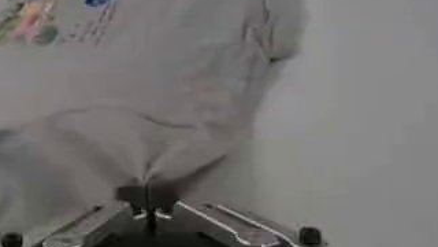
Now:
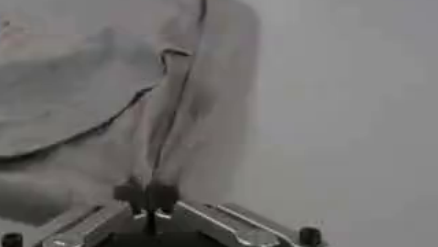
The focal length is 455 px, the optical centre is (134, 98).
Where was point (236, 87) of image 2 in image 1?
[249, 98]
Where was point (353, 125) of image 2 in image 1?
[361, 121]
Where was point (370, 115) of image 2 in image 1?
[377, 111]
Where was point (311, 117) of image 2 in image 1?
[320, 118]
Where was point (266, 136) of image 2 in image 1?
[278, 139]
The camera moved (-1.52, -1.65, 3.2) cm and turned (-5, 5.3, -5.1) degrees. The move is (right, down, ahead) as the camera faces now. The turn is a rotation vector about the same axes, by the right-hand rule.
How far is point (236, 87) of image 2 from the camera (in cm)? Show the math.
In image 1: (249, 98)
Lens distortion: small
With the camera's turn undone = (249, 98) rotated by (5, -5.3, 5.1) degrees = (207, 67)
Parallax in x = 207 - 236 = -29 px
Pixels from centre = 207 - 134 = 73 px
Depth = (focal length × move right - pixels from centre × move ahead) / parallax = (455 × (-1.52) - 73 × 3.2) / (-29) = (-691.6 - 233.6) / (-29) = -925.2 / (-29) = 31.9 cm
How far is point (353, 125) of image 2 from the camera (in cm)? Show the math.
In image 1: (361, 121)
Lens distortion: small
With the camera's turn undone = (361, 121) rotated by (5, -5.3, 5.1) degrees = (309, 99)
Parallax in x = 309 - 353 = -44 px
Pixels from centre = 309 - 134 = 175 px
Depth = (focal length × move right - pixels from centre × move ahead) / parallax = (455 × (-1.52) - 175 × 3.2) / (-44) = (-691.6 - 560) / (-44) = -1251.6 / (-44) = 28.4 cm
